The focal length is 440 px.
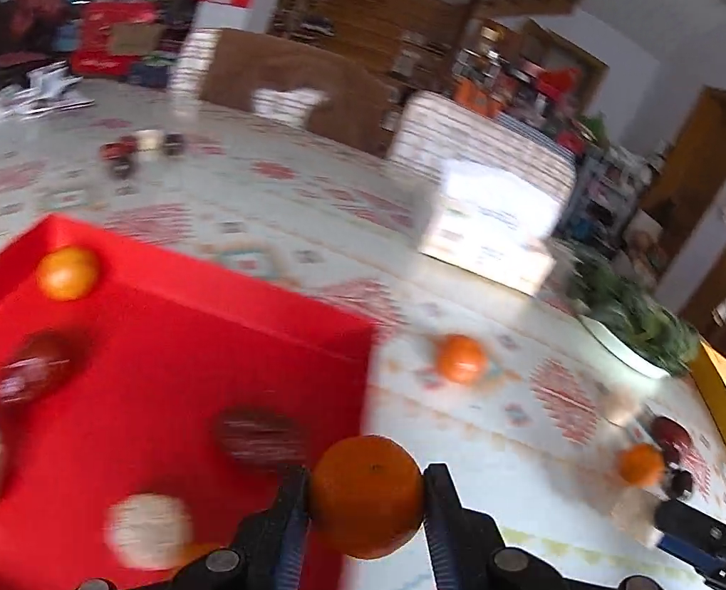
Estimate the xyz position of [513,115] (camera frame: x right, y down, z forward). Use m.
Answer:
(0.998, -1.246, 2.690)

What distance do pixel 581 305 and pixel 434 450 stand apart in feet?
1.068

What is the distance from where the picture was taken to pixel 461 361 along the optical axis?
0.281 metres

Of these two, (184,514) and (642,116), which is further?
(642,116)

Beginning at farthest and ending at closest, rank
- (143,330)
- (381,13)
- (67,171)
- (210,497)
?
(381,13) → (67,171) → (143,330) → (210,497)

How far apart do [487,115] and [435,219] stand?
8.158ft

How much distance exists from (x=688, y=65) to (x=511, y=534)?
193.45 inches

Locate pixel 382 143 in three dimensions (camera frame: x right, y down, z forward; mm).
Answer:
(40, -330, 913)

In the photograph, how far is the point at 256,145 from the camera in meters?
0.552

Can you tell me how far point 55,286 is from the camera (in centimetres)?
21.0

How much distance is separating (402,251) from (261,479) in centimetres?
29.3

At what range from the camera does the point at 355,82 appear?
0.836 meters

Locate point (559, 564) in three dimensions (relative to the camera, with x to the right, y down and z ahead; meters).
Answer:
(0.114, 0.149, 0.196)

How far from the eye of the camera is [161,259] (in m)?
0.245

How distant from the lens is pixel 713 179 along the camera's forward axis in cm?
250.6

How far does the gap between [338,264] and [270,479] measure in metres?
0.216

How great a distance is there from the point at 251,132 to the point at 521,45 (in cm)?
421.6

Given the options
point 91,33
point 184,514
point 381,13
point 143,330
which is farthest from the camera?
point 381,13

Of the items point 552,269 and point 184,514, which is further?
point 552,269

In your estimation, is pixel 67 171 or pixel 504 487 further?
pixel 67 171

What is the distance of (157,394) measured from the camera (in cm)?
20.0

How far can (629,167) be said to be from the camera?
3332 mm

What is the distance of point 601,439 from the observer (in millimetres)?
306
